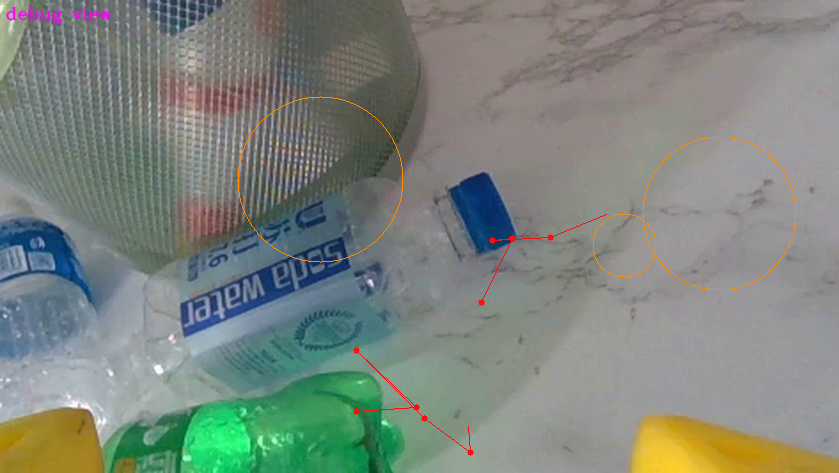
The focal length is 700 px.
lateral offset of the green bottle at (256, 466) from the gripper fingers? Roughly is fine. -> Left by 39 mm.
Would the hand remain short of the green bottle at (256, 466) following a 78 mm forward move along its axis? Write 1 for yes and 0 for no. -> 1
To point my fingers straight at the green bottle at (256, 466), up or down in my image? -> Down.
